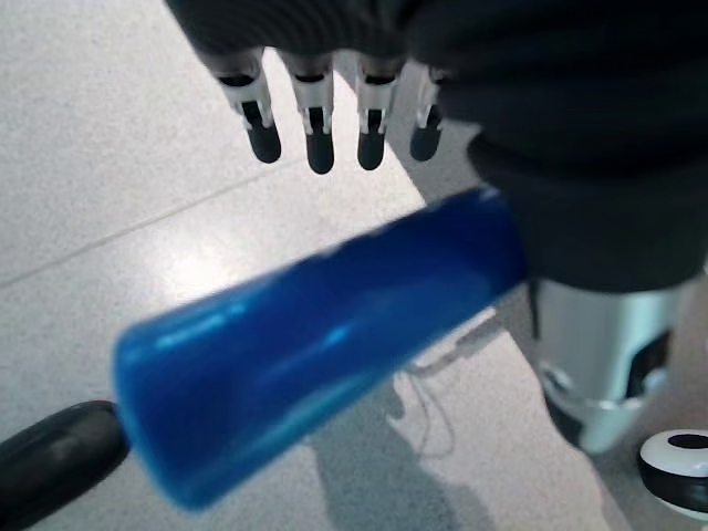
Prompt: Find the depth of pixel 660,366.
(A) 6 inches (B) 14 inches (C) 9 inches (D) 4 inches
Response: (D) 4 inches

Prompt: Which has the larger distance to the camera, pixel 436,300 or pixel 374,83?
(A) pixel 436,300 (B) pixel 374,83
Response: (B) pixel 374,83

Prompt: From where the camera stands, is pixel 100,352 or pixel 21,63 closer?
(A) pixel 100,352 (B) pixel 21,63
Response: (A) pixel 100,352

Prompt: what depth is pixel 82,232 at
(A) 7 inches (B) 15 inches
Response: (B) 15 inches

Prompt: Please report the distance between the lens and pixel 252,490.
(A) 6 inches (B) 13 inches
Response: (B) 13 inches

Prompt: In three-dimensional space, how far apart are pixel 252,490 and pixel 100,352?
(A) 8 inches (B) 17 inches
Response: (A) 8 inches

